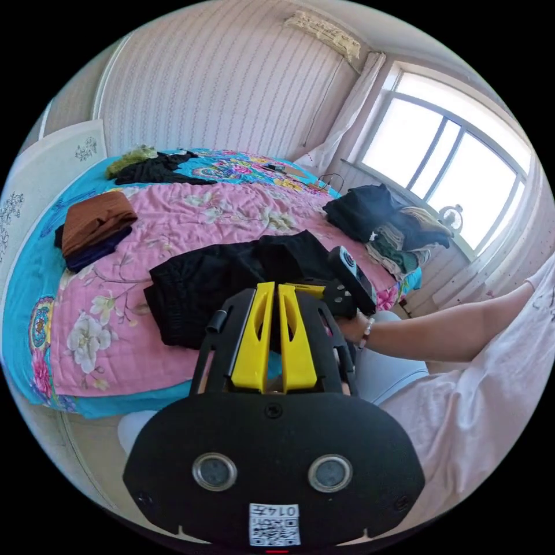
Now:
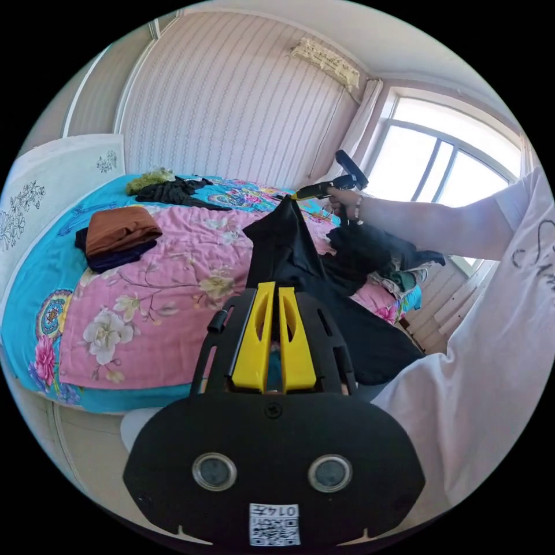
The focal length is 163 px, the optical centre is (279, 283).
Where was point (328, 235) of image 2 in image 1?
[324, 208]
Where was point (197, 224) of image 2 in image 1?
[177, 202]
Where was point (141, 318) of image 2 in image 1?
[118, 319]
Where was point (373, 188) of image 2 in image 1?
[373, 162]
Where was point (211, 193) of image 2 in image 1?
[195, 167]
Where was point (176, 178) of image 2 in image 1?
[158, 154]
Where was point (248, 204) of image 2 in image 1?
[236, 176]
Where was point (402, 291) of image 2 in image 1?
[403, 272]
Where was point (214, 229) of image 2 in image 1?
[195, 206]
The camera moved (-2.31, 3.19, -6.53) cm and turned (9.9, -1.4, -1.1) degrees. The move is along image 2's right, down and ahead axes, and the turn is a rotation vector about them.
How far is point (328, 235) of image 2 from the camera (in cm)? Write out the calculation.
Match in image 1: (324, 208)
Lens distortion: too large to triangulate
Depth by eye ≈ 103.7 cm
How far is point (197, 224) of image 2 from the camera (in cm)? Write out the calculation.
Match in image 1: (177, 202)
Lens distortion: too large to triangulate
Depth by eye ≈ 70.0 cm
